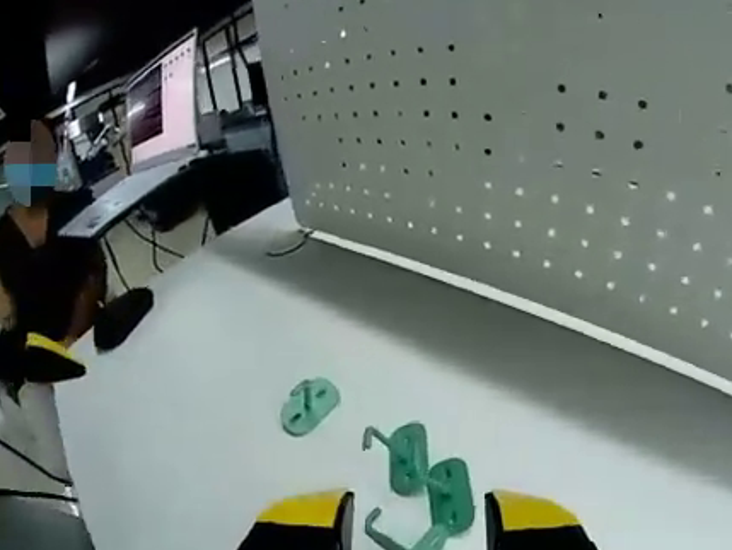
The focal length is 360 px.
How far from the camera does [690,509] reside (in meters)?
0.107

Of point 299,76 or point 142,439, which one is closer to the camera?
point 142,439

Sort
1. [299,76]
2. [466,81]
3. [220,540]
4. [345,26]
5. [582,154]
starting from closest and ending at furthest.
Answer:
[220,540]
[582,154]
[466,81]
[345,26]
[299,76]

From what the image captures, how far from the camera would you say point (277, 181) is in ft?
7.899

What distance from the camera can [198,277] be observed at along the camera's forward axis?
1.435 ft

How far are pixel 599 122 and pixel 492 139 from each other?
0.255ft

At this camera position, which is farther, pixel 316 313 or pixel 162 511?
pixel 316 313

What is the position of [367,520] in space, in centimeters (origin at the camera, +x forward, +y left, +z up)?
(16.0, 0.3, -12.9)

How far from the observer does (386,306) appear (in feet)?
1.033

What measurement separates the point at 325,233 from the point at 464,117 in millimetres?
239

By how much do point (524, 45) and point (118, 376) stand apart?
446 millimetres

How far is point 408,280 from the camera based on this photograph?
1.123 ft

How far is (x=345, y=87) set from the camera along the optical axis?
0.297 meters

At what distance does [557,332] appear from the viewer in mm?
251

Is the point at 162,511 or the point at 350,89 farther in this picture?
the point at 350,89

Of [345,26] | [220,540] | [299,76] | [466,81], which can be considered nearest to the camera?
[220,540]

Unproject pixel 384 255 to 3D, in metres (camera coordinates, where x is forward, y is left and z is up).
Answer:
(0.383, -0.020, 0.021)

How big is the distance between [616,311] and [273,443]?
260 millimetres

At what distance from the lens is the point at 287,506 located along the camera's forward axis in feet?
0.272

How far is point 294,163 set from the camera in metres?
0.408

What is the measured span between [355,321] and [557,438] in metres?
0.185

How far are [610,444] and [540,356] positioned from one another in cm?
8.6

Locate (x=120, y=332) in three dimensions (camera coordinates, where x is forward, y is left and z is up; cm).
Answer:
(35.2, 29.4, -5.5)
